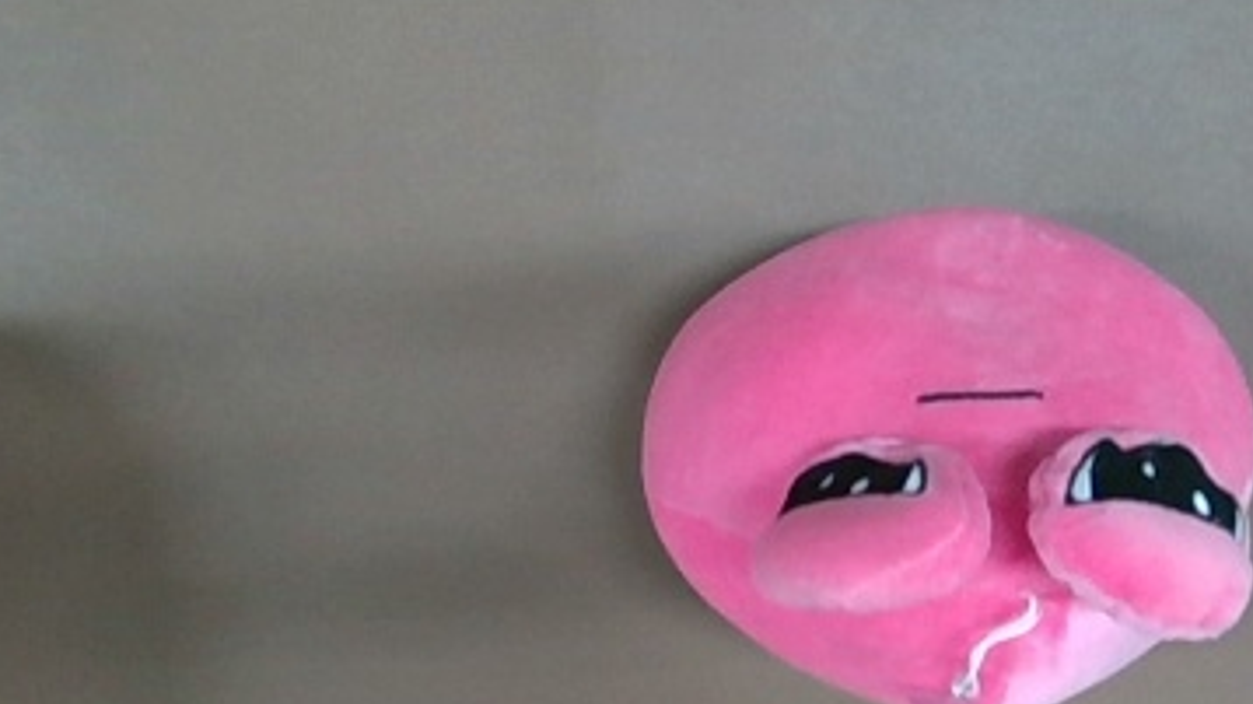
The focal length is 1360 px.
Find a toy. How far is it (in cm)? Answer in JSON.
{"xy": [953, 453], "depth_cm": 34.7}
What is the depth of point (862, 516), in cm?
32.4
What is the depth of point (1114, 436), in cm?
34.5
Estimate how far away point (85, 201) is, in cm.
48.3
